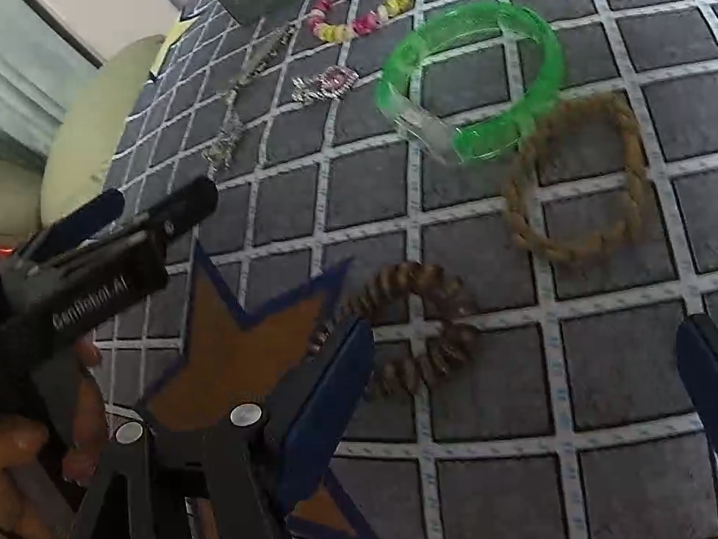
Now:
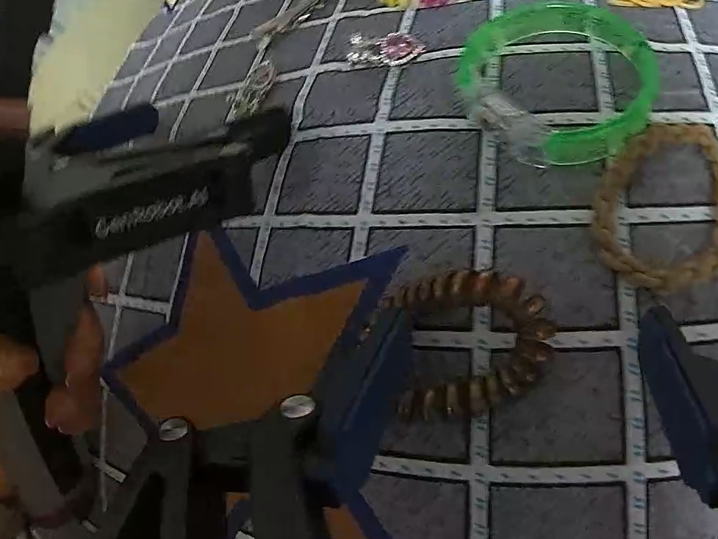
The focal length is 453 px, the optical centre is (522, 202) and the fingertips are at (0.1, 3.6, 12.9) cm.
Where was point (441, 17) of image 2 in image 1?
[373, 42]
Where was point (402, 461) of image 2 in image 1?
[361, 445]
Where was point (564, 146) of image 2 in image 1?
[473, 142]
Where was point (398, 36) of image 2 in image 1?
[334, 69]
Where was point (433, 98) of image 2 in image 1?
[368, 119]
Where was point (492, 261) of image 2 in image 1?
[421, 258]
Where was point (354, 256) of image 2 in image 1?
[313, 272]
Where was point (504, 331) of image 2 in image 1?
[433, 319]
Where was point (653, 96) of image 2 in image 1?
[559, 75]
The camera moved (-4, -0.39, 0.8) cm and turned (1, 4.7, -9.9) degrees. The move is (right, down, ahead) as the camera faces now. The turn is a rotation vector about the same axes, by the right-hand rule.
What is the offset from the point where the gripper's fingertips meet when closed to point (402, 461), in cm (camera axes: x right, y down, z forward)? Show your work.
Match in image 1: (361, 445)
Lens distortion: too large to triangulate
Estimated depth ≈ 11.1 cm
Right of the camera ≈ -3.4 cm
Down from the camera ≈ 7.4 cm
Offset = (right, down, depth) - fingertips = (-3.4, 7.4, 11.1) - (0.1, 3.6, 12.9) = (-3.5, 3.8, -1.8) cm
Between the fingers? no
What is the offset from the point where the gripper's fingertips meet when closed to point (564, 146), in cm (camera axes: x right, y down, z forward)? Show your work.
Match in image 1: (473, 142)
Lens distortion: small
Corrected for the turn = (473, 142) rotated by (-1, -4.7, 9.9) degrees = (446, 139)
Disparity in x = 446 - 564 = -118 px
Pixels from centre = 446 - 522 = -76 px
Depth = (focal length × move right - pixels from centre × move ahead) / disparity = (453 × (-4) - (-76) × 0.8) / (-118) = (-1812 - (-60.8)) / (-118) = -1751.2 / (-118) = 14.8 cm
Right of the camera = (x - centre x) × depth / focal length = (564 - 522) × 14.8 / 453 = 1.4 cm
Down from the camera = (y - centre y) × depth / focal length = (146 - 202) × 14.8 / 453 = -1.8 cm
Offset = (right, down, depth) - fingertips = (1.4, -1.8, 14.8) - (0.1, 3.6, 12.9) = (1.3, -5.4, 1.9) cm
Between the fingers? no
